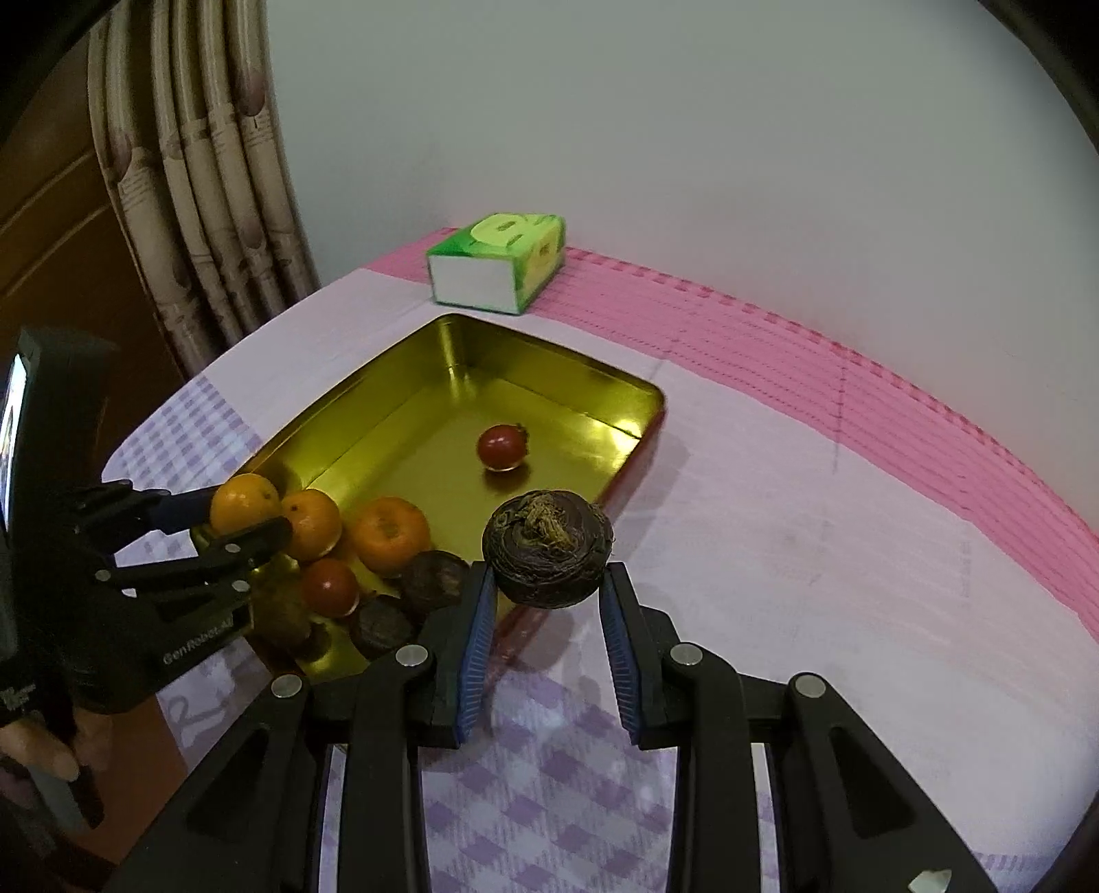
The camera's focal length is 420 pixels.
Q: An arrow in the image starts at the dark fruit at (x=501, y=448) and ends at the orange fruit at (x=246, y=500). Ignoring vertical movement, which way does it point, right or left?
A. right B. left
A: B
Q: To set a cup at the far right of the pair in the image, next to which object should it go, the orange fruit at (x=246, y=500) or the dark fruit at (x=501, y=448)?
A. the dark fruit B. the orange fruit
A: A
